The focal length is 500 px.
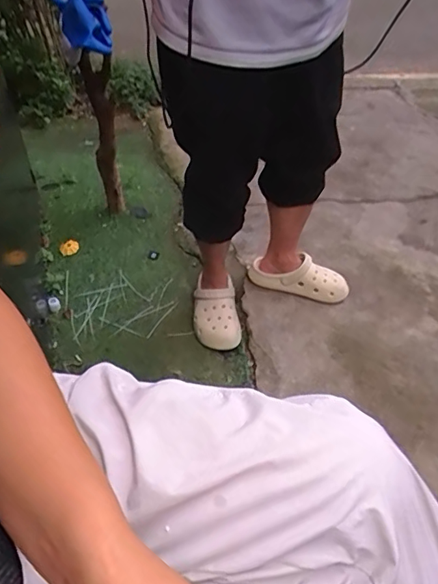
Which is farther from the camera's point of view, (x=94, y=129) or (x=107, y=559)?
(x=94, y=129)

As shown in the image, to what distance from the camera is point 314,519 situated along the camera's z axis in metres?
0.38

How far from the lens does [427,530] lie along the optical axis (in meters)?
0.43

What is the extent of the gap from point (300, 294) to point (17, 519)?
3.734 feet

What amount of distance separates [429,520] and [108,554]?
30.6cm

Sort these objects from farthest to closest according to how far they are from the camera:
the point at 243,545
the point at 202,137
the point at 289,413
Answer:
the point at 202,137 → the point at 289,413 → the point at 243,545

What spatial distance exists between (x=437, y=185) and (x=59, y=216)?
5.127ft

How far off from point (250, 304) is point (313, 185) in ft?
1.35

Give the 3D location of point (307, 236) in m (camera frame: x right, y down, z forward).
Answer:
(0.288, -0.181, 1.627)

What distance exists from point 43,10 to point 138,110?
57.1 cm

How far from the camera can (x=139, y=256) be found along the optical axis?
1.50 m

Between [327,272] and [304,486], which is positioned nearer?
[304,486]

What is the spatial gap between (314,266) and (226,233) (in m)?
0.31

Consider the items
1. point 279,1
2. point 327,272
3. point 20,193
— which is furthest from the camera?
point 20,193

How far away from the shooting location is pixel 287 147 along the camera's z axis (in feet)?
3.26

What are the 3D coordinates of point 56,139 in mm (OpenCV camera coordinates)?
(-740, -697, 2265)

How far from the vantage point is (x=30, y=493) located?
282 mm

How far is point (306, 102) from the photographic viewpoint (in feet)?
2.98

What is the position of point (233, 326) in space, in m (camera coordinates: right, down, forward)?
(0.038, 0.087, 1.263)

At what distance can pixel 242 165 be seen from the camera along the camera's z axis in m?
1.00

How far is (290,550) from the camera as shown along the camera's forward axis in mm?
378

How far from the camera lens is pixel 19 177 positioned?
160.6 cm
